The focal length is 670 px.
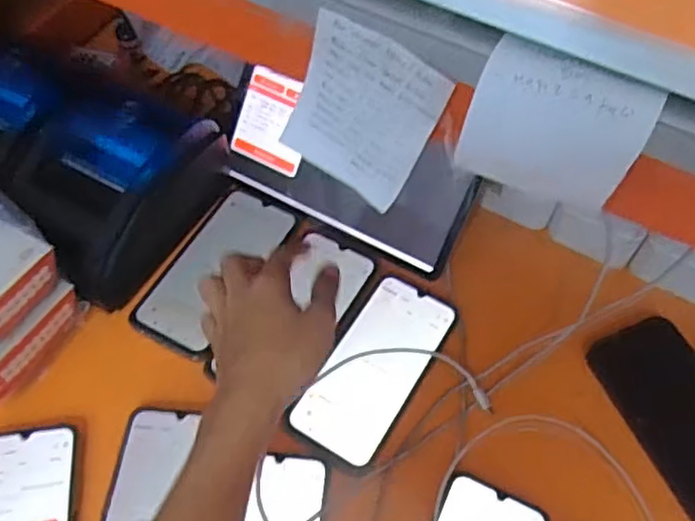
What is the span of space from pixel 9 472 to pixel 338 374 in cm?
25.9

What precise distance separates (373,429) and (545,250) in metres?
0.235

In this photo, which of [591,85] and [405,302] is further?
[405,302]

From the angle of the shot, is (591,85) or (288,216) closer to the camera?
(591,85)

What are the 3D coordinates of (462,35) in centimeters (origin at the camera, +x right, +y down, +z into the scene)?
(5.4, -10.5, 31.2)

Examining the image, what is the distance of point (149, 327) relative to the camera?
577mm

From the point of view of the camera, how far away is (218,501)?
38.5 centimetres

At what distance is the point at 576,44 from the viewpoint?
29.8 centimetres

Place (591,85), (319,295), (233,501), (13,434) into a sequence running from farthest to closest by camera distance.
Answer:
(13,434), (319,295), (233,501), (591,85)

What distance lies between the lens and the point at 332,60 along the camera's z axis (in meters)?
0.353

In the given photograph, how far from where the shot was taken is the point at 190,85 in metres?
0.728

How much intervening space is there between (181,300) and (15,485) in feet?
0.614

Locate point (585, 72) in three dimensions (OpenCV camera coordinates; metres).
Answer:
(0.106, -0.083, 0.295)

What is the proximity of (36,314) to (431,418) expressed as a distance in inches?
12.64

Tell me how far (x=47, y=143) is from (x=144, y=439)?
26.4 cm

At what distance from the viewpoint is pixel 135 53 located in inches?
29.30

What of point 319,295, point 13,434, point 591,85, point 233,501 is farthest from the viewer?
point 13,434

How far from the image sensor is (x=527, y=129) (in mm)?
313

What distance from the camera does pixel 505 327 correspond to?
57.3cm

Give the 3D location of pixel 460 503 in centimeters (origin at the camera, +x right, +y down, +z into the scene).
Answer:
(8.3, 17.9, 49.3)

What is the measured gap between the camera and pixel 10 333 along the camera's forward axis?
0.510 meters

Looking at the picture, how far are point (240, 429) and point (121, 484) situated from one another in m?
0.163

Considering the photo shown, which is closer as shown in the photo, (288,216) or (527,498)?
(527,498)
